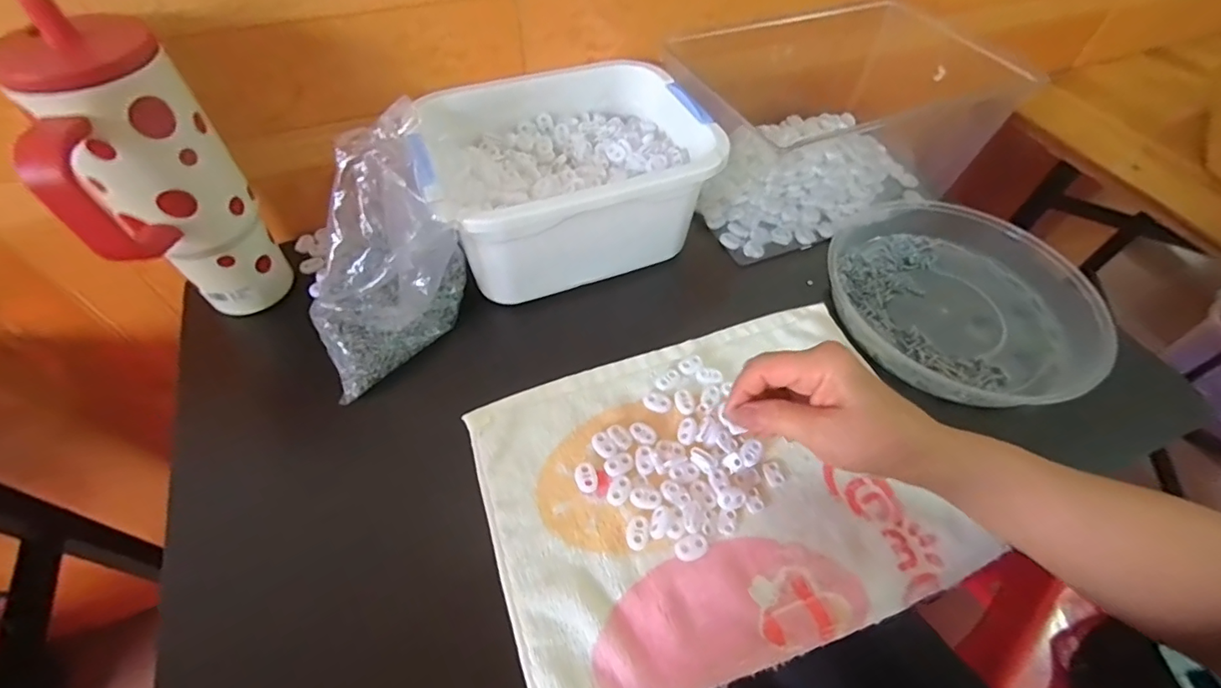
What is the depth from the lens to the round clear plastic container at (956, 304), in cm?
47.8
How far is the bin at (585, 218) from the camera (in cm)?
48.0
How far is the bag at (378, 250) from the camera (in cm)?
40.0
